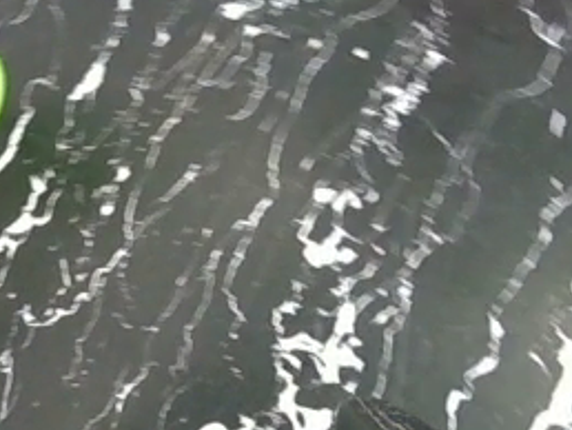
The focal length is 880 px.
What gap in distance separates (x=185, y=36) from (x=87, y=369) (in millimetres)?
197

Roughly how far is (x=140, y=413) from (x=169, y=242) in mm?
94

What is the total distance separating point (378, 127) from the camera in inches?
17.57

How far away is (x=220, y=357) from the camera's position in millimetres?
445

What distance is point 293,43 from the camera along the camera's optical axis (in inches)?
18.84

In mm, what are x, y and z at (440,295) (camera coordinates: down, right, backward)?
(37, 68, -411)

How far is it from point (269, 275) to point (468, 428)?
121 mm

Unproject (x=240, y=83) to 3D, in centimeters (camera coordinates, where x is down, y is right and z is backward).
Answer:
(-7.0, -2.6, -48.5)

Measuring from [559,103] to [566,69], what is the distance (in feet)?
0.051

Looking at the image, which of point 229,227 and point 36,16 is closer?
point 229,227

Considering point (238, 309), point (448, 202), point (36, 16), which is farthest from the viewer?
point (36, 16)

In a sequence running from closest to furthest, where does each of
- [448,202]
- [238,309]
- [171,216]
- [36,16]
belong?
[448,202] → [238,309] → [171,216] → [36,16]

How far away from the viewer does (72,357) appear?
48.2 centimetres

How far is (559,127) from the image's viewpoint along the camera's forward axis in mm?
412

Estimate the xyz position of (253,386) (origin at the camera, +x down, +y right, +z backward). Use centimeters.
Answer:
(8.6, -1.6, -43.4)

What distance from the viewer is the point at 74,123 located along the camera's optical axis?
52.6 centimetres

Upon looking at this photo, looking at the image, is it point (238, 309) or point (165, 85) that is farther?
point (165, 85)

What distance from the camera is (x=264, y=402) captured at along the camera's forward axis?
16.90 inches

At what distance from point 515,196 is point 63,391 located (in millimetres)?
257

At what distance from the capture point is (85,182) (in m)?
0.510

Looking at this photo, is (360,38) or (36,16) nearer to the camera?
(360,38)

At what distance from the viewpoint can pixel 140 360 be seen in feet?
1.520

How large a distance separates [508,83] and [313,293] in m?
0.129
